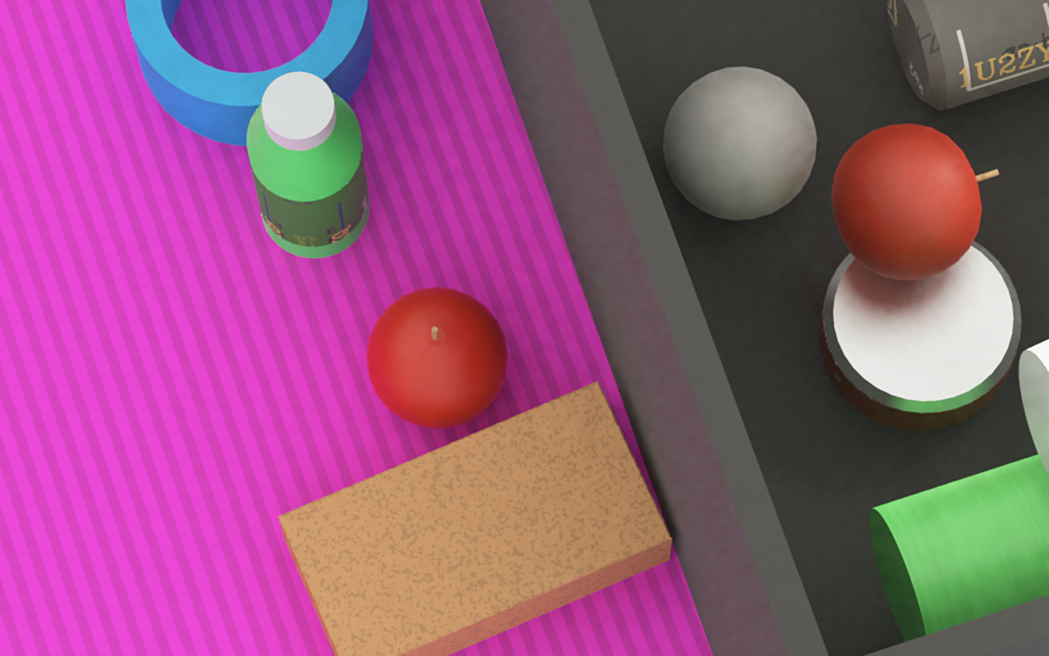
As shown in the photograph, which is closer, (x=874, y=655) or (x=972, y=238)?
(x=874, y=655)

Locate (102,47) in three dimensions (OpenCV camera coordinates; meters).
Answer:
(-0.190, -0.126, 1.651)

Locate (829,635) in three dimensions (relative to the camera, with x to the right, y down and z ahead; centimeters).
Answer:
(13.0, 13.1, 156.0)

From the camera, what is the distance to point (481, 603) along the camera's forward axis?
1.530 meters

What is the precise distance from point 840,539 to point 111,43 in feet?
1.304

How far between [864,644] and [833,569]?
0.035 meters

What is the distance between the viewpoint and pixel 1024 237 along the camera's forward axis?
1.616m

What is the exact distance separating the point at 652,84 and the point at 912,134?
154 mm

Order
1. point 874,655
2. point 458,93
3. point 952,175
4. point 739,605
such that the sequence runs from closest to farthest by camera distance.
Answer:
point 874,655 < point 739,605 < point 952,175 < point 458,93

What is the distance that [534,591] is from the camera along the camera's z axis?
5.025ft

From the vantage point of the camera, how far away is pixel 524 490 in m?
1.546

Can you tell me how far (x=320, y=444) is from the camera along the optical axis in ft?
5.220

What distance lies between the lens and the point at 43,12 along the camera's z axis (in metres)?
1.657

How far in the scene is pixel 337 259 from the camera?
1.618 m

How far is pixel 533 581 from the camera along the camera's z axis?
60.35 inches

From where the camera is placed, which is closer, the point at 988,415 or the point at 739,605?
the point at 739,605
